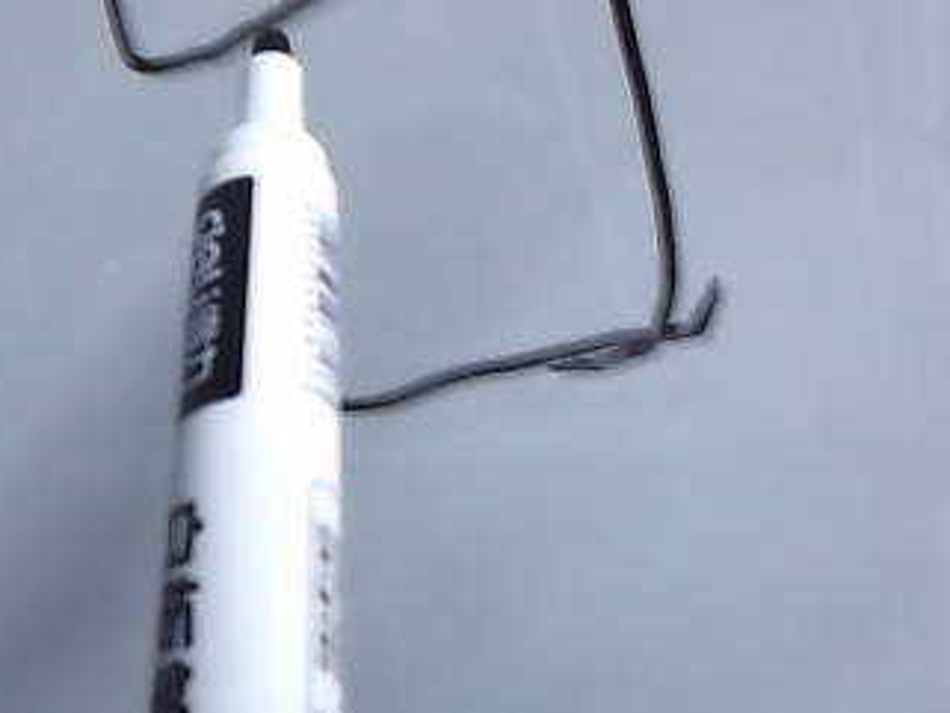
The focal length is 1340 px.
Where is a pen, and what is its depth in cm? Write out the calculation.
Location: (244, 557)
Edges: (167, 558), (335, 574)
Size in pixels = √((335 - 167)² + (574 - 558)²) = 169 px
Actual size ≈ 1.4 cm
Distance = focal length × actual size / size in pixels = 1340 × 1.4 / 169 = 11.1 cm
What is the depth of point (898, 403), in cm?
21.3
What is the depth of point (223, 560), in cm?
11.0
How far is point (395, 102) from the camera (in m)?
0.211
